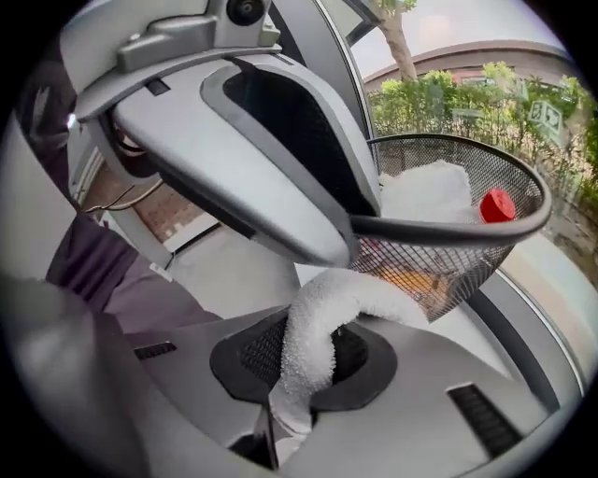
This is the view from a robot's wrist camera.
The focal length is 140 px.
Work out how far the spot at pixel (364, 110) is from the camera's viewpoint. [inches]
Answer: In camera coordinates, the spot at pixel (364, 110) has a depth of 11.1 in.
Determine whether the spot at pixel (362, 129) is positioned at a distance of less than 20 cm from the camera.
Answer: no
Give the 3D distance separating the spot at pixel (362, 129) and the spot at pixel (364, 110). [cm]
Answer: The distance separating the spot at pixel (362, 129) and the spot at pixel (364, 110) is roughly 5.3 cm.
